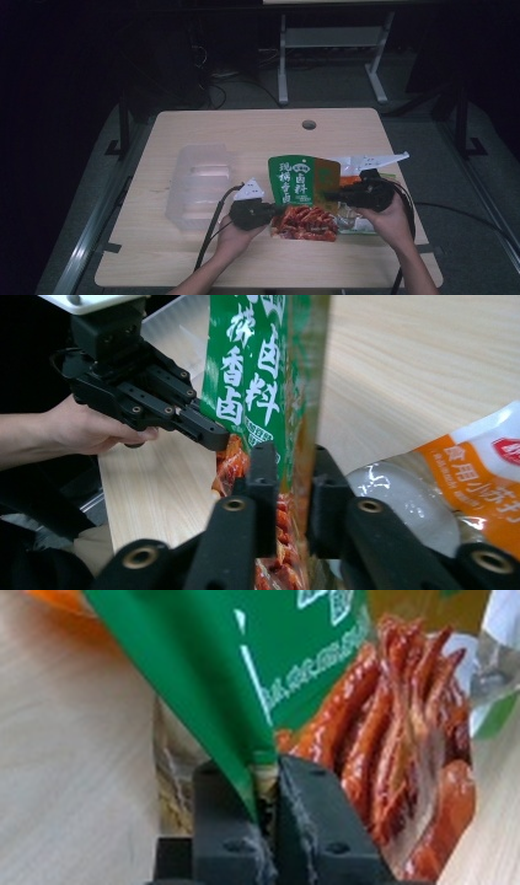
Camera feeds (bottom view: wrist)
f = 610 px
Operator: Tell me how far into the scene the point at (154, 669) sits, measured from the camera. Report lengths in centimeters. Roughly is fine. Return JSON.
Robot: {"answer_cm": 8}
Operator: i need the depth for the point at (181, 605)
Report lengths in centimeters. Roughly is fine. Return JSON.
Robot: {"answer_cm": 8}
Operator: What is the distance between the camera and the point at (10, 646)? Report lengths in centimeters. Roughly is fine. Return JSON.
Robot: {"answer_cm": 23}
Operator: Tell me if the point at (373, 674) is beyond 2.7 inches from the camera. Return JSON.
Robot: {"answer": true}
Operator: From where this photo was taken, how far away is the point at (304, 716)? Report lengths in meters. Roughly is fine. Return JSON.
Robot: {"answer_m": 0.12}
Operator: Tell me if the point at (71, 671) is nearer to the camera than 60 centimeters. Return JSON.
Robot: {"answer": true}
